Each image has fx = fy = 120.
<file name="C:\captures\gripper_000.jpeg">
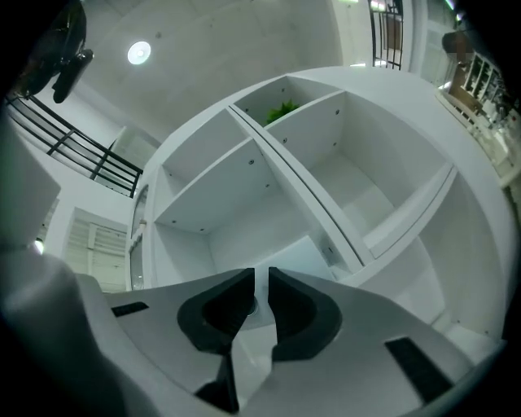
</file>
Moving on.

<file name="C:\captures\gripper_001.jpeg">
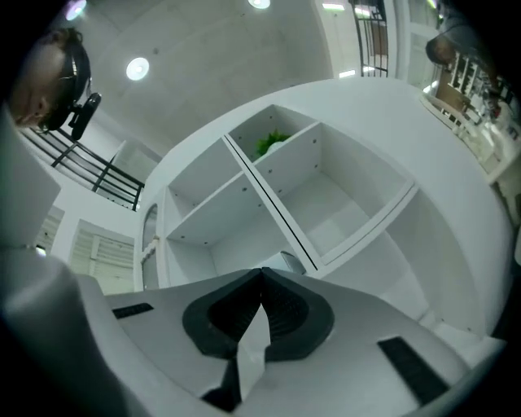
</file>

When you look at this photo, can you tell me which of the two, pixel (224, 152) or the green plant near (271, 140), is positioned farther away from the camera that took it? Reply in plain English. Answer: I'd go with pixel (224, 152).
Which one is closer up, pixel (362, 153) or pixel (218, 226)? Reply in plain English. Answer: Pixel (362, 153), it seems.
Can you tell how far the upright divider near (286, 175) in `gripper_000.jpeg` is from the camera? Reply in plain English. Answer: Depth: 19.2 cm.
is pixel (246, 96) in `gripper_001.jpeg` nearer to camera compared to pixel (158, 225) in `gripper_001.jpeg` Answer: no
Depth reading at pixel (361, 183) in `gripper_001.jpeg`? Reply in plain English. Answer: About 32.4 cm from the camera.
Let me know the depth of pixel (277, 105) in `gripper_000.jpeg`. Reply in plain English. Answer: Pixel (277, 105) in `gripper_000.jpeg` sits about 45.2 cm away.
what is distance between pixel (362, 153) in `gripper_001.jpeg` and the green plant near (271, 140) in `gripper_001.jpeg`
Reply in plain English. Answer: Close to 32.7 cm.
